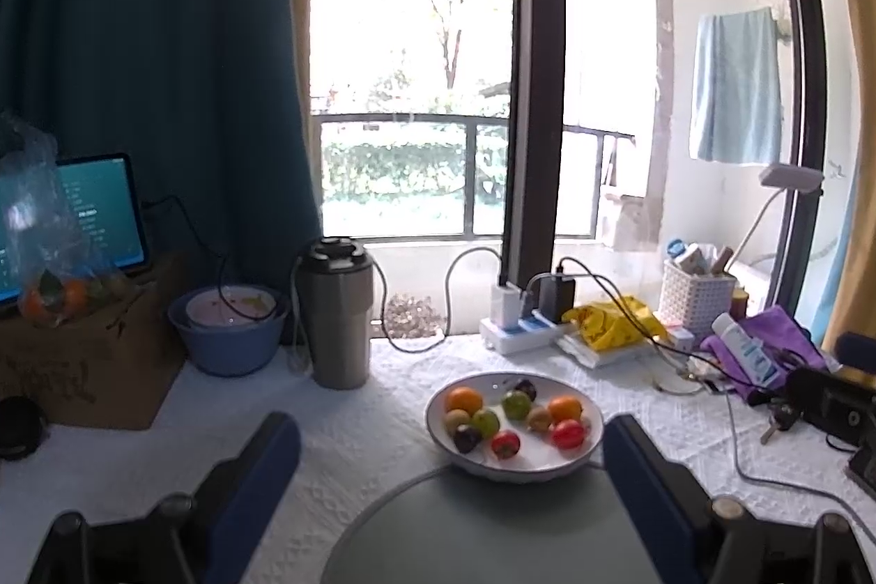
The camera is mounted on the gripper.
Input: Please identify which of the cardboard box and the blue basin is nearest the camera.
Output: Between the cardboard box and the blue basin, the one more in the foreground is the cardboard box.
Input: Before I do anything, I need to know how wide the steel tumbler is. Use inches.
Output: Measured across, the steel tumbler comes to 3.5 in.
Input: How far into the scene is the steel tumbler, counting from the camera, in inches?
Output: In camera coordinates, the steel tumbler has a depth of 18.1 in.
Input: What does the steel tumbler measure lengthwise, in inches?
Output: The true length of the steel tumbler, not its pixel size, is 7.1 in.
